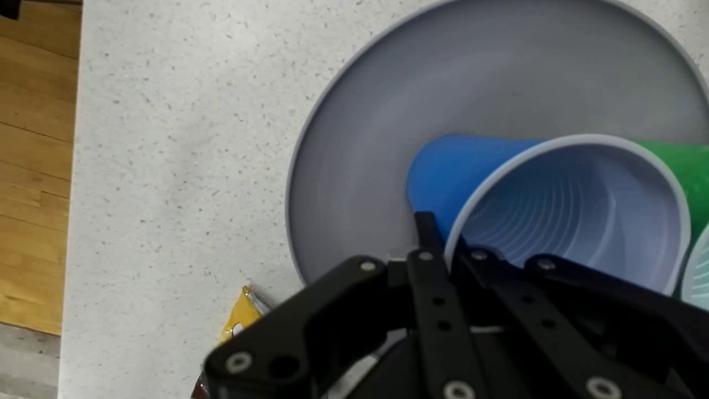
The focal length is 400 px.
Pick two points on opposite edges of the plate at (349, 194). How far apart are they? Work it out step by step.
Actual span ≈ 21.9 cm
Edges: (288, 177), (665, 39)
Apparent span = sqrt((665 - 288)^2 + (177 - 39)^2) = 401 px
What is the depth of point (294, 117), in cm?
24.6
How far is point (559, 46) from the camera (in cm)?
22.6
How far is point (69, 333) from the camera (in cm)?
30.6
